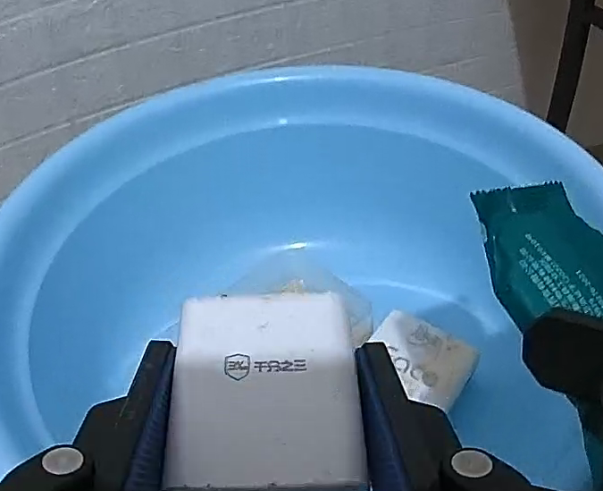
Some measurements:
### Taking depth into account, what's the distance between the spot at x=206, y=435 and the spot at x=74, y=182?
My estimate is 0.171 meters.

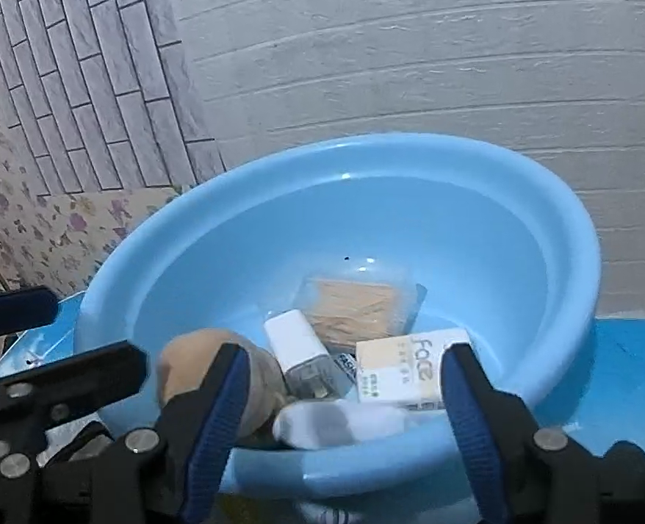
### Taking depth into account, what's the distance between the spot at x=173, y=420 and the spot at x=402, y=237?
My estimate is 0.233 meters.

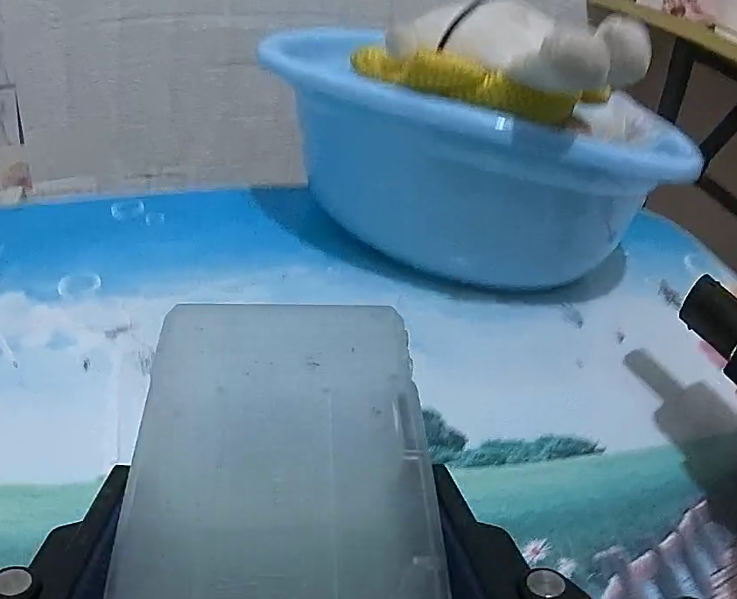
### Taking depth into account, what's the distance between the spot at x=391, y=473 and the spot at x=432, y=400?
My estimate is 0.107 meters.

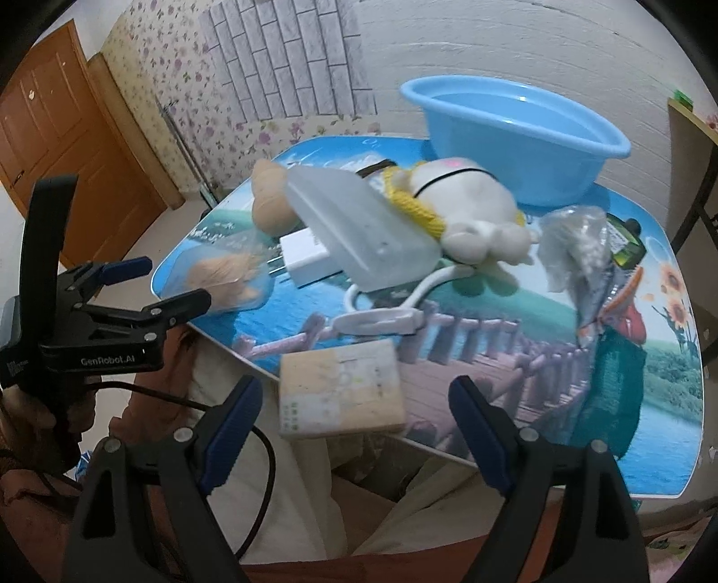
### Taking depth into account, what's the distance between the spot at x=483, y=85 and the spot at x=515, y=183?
My estimate is 0.209 meters.

